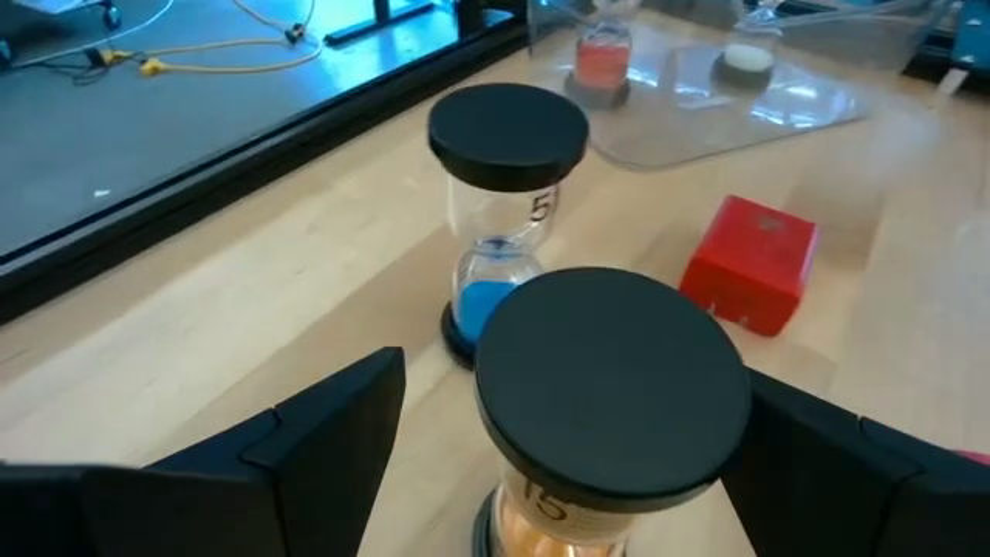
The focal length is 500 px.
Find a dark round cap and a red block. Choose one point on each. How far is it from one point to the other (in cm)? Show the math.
Dark round cap: at (613, 378), depth: about 8.3 cm
Red block: at (744, 279), depth: about 20.8 cm
Difference in the image plane: about 8.5 cm
Depth difference = 20.8 - 8.3 = 12.5 cm
Total distance = sqrt(difference in the image plane^2 + depth difference^2) = sqrt(8.5^2 + 12.5^2) = 15.1 cm
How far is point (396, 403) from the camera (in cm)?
10.1
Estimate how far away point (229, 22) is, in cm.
259.2
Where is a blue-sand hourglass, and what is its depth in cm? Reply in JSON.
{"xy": [506, 129], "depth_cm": 14.0}
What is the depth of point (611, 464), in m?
0.073
